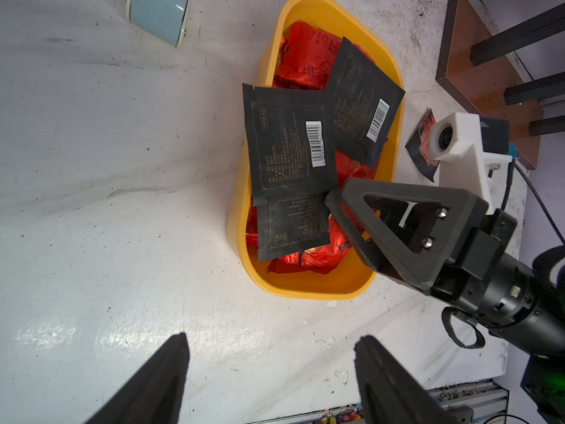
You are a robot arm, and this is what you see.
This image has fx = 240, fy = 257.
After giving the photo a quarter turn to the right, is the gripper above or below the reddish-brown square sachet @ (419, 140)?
above

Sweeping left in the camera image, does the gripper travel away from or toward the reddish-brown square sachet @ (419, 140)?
away from

